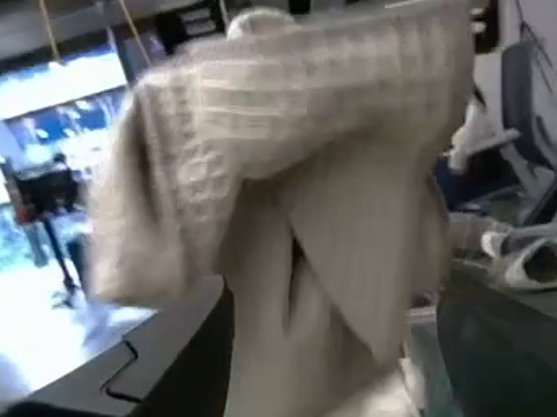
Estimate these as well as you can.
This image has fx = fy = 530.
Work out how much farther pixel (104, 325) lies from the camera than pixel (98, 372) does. 3579 mm.
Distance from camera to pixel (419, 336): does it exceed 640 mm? No.
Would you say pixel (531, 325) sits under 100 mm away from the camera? Yes.
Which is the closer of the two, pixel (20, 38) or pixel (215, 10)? Pixel (215, 10).
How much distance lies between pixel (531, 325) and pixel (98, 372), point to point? 62 mm.
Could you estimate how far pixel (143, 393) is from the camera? 60 mm.
